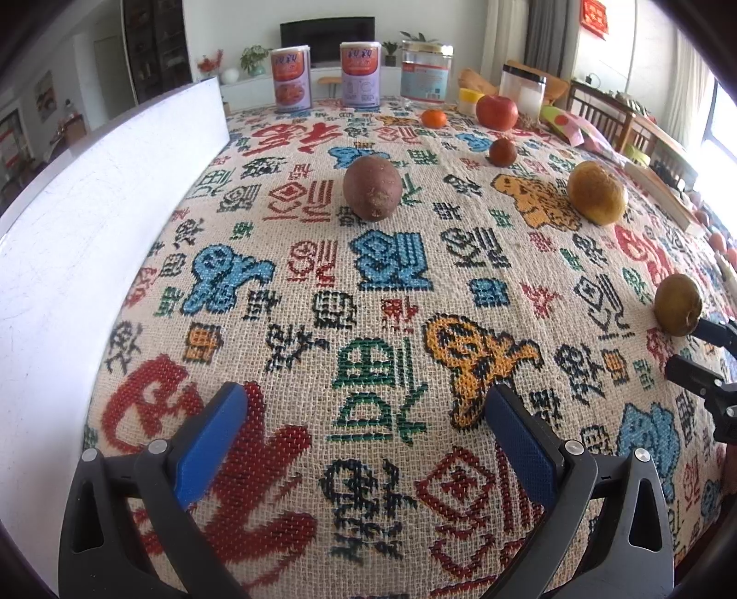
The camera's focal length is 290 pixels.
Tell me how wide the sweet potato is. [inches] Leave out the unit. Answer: 1.5
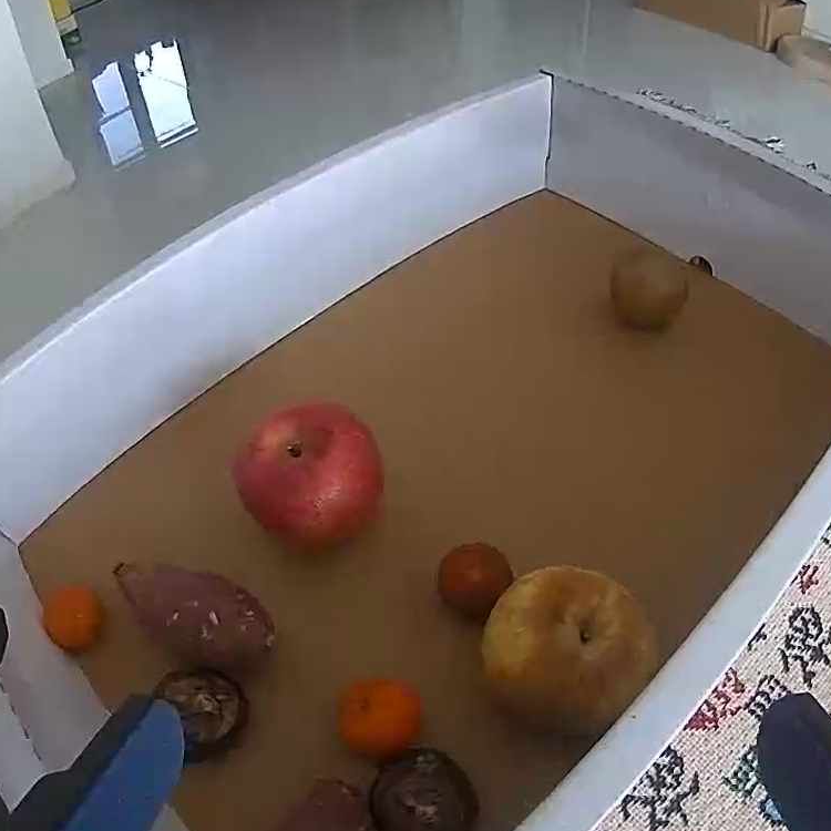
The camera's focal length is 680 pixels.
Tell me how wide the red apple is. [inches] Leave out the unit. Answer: 2.4
